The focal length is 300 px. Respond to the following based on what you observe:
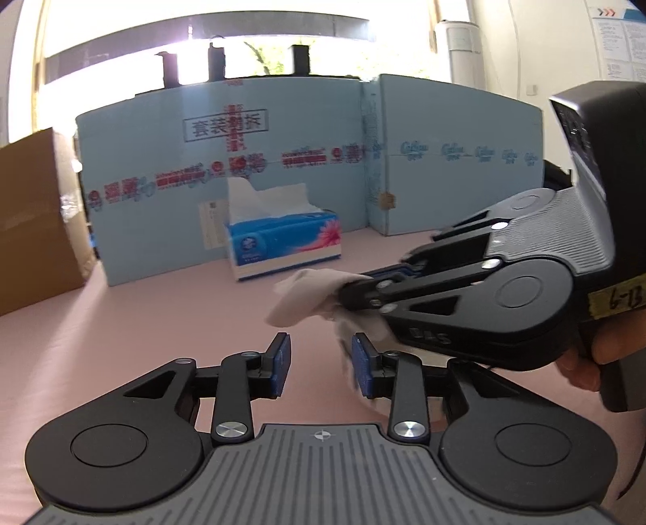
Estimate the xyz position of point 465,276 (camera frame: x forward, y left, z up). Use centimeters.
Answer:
(12.2, -6.3, -0.3)

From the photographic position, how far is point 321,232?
1.370 ft

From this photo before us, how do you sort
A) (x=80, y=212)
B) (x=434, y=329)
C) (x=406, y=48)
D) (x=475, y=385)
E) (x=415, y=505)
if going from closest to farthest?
1. (x=415, y=505)
2. (x=475, y=385)
3. (x=434, y=329)
4. (x=80, y=212)
5. (x=406, y=48)

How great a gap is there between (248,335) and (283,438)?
245 millimetres

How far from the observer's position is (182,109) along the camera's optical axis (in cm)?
37.1

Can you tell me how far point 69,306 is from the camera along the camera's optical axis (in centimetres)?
35.1

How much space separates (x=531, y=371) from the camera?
0.205 m

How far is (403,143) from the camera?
46.4 centimetres

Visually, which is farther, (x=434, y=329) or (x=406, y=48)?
(x=406, y=48)

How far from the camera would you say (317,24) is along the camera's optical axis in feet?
6.230

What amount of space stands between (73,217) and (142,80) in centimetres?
206.8

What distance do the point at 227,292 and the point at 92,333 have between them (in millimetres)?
192

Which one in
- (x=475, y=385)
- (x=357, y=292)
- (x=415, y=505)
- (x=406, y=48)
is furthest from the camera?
(x=406, y=48)

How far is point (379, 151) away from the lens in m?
0.476

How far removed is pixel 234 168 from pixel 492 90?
2228 millimetres

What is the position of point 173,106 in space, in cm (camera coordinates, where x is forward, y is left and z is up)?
(36.3, 22.2, 24.5)

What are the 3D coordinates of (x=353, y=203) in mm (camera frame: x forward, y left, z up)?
(549, -59, 123)

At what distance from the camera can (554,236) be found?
100mm

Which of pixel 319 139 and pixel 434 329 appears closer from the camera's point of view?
pixel 434 329

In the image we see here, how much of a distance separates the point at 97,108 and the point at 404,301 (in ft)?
1.577

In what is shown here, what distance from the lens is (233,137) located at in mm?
420

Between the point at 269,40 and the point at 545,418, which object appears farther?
the point at 269,40

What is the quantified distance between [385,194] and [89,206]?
48.3 centimetres
